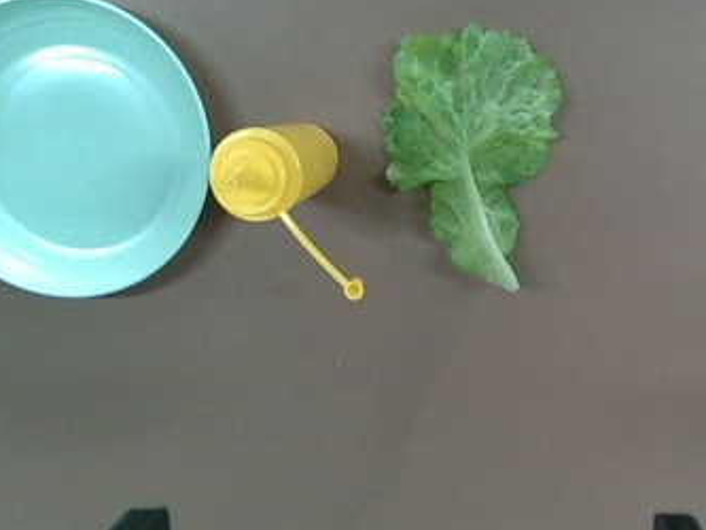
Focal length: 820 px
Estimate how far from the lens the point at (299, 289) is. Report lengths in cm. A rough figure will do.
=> It's about 58cm away.
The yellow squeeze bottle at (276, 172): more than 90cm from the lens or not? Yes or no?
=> No.
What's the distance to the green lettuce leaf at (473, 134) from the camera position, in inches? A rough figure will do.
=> Depth: 20in.
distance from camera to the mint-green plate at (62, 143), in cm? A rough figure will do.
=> It's roughly 58cm from the lens.
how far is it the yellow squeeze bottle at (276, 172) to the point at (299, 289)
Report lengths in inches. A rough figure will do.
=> That's roughly 7in.
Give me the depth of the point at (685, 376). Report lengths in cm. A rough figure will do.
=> The camera is 55cm from the point at (685, 376).
